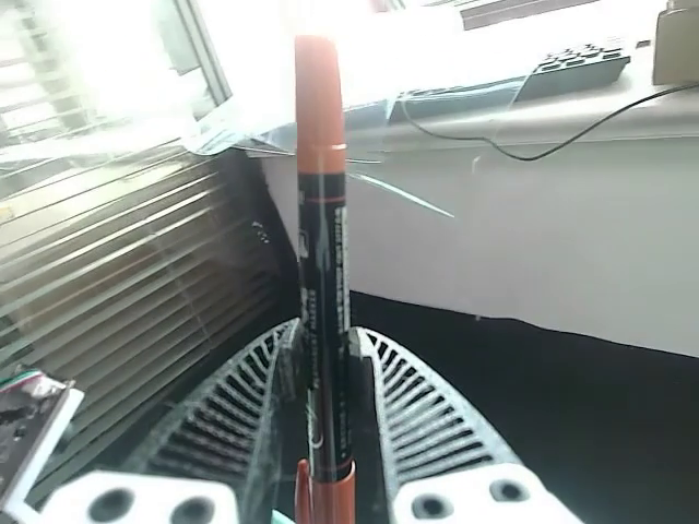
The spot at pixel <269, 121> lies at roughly 600 millimeters from the camera.
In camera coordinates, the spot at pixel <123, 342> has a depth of 675 millimeters.
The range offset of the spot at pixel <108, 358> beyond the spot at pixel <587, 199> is 214 millimeters.
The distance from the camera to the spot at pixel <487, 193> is 512 millimeters.
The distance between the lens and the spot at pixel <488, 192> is 511 millimeters.
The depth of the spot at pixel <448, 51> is 588 millimeters.
